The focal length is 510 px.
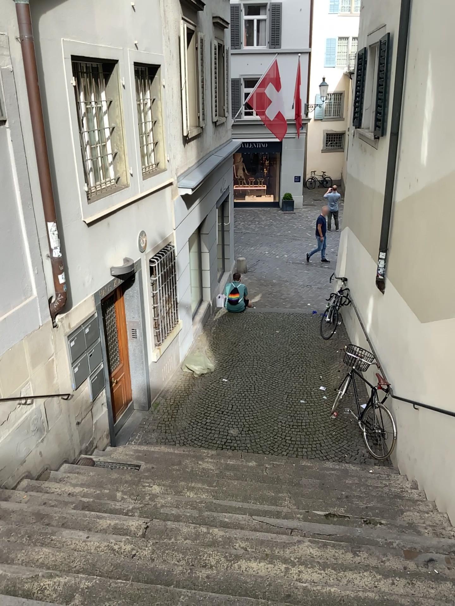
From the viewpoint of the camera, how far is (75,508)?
12.2 feet

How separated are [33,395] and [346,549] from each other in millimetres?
2812

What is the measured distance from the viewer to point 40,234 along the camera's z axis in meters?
4.28

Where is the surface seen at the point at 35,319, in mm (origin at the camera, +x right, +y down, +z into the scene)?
(-1653, 201, 4375)

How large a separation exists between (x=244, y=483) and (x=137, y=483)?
0.96 meters

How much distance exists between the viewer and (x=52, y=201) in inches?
174

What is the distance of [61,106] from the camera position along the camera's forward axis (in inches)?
178

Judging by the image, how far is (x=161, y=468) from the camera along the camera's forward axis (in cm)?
494

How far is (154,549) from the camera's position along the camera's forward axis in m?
3.04

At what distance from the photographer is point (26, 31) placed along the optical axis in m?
3.89

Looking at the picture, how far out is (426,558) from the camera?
125 inches

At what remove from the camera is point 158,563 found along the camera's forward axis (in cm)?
283

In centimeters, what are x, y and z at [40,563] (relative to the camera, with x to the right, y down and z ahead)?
(-102, 146, 277)

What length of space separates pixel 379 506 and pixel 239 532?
140 centimetres

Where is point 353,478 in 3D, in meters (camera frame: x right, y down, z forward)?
(1.23, 1.77, 4.91)
